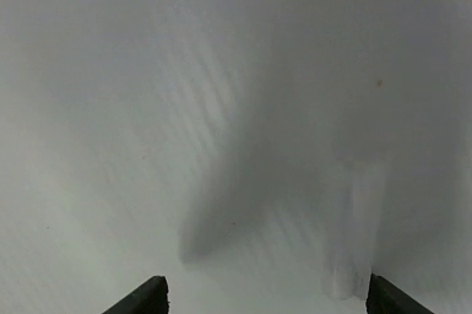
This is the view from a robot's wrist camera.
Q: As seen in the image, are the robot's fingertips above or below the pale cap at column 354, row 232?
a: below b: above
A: a
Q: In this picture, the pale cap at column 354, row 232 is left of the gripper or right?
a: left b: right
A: b
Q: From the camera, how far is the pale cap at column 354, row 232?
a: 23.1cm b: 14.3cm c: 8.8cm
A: b
